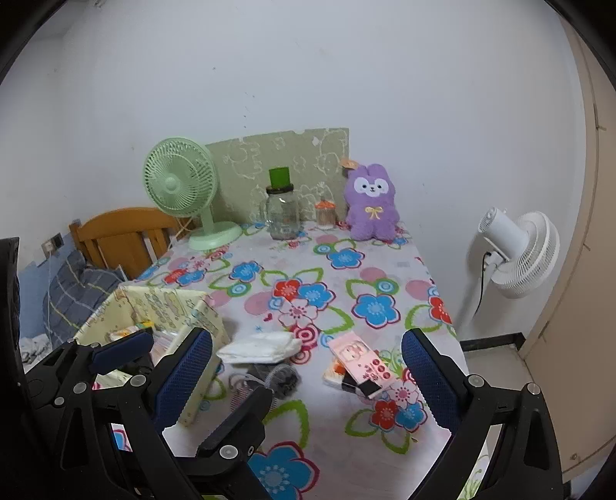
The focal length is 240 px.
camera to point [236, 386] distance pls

about 26.8 centimeters

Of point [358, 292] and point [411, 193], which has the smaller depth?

point [358, 292]

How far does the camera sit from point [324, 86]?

about 52.3 centimeters

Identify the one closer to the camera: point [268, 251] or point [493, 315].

point [268, 251]

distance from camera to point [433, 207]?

about 65.6 centimeters

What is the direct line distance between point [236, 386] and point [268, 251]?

about 36.5 centimeters

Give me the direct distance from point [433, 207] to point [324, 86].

about 48.8 centimeters

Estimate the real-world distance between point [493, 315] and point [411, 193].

about 76.0 centimeters

